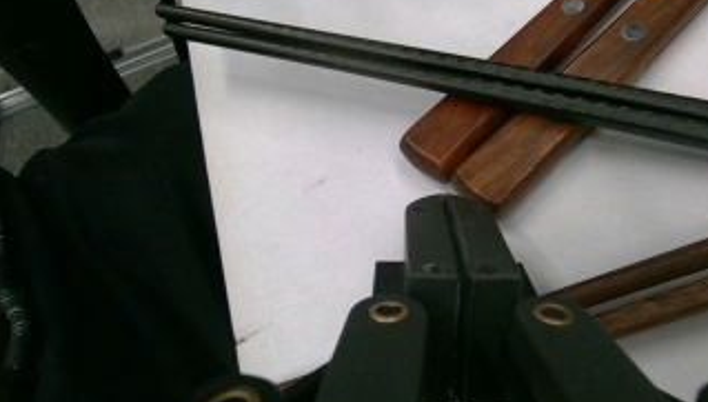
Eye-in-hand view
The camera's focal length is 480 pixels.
[INFO] viewer distance to point x=407, y=43 (millimeters): 149
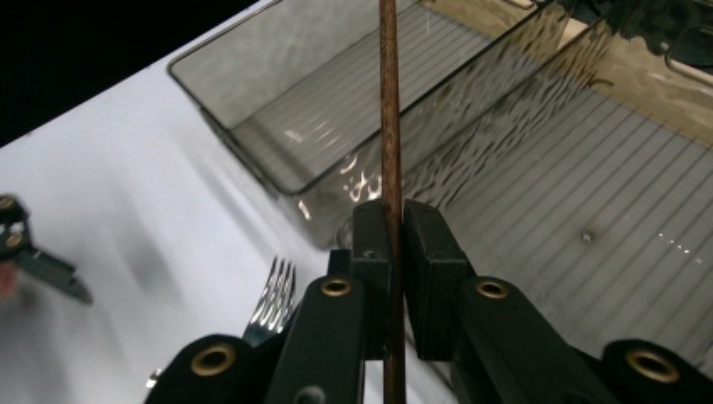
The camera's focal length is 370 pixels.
[INFO] viewer distance to point x=137, y=293 (millimeters): 250
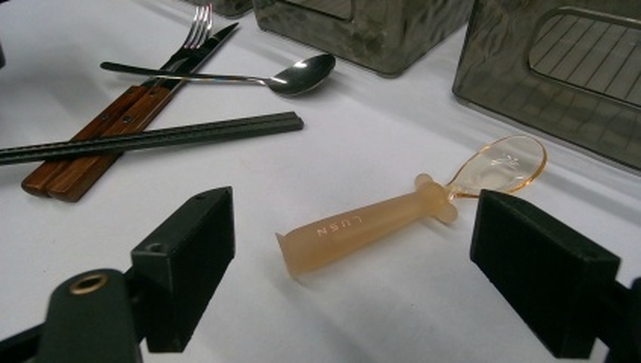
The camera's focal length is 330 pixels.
[INFO] viewer distance to point x=337, y=96 (millimeters): 217
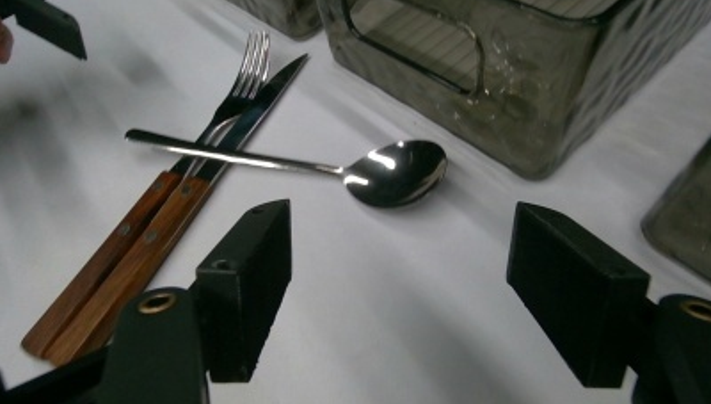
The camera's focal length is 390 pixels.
[INFO] viewer distance to point x=688, y=340 (millimeters): 54
